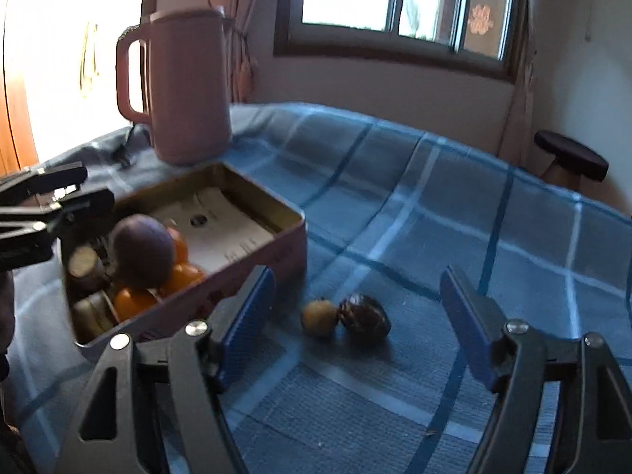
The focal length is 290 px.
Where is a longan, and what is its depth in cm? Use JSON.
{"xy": [319, 317], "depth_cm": 17.6}
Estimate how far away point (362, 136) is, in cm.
40.0
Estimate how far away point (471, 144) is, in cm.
204.0
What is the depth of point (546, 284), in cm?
23.9
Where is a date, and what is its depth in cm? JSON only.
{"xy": [364, 318], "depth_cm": 17.2}
